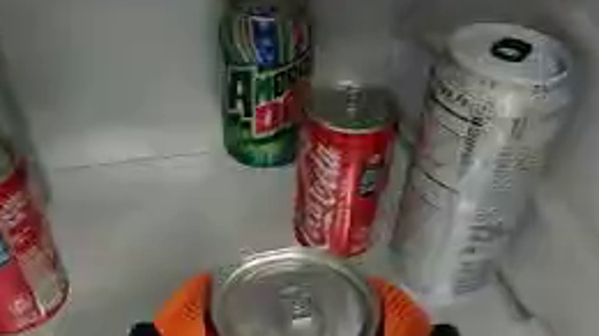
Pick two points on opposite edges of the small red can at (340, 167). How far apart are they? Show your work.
True span ≈ 5.5 cm
Opposite edges: (295, 159), (388, 176)
Apparent span = √((388 − 295)² + (176 − 159)²) = 95 px
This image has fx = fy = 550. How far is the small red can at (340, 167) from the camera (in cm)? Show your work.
Distance = focal length × true span / apparent span = 550 × 5.5 / 95 = 31.8 cm
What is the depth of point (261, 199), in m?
0.421
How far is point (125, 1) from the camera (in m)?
0.370
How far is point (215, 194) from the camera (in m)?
0.424
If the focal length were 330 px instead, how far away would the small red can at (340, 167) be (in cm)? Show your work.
Distance = focal length × true span / apparent span = 330 × 5.5 / 95 = 19.1 cm
